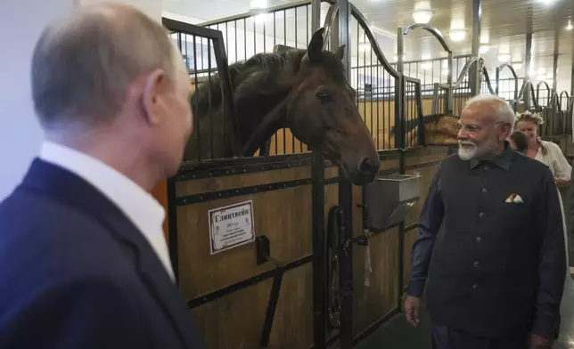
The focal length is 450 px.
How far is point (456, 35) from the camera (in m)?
6.680
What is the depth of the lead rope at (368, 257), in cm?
281.2
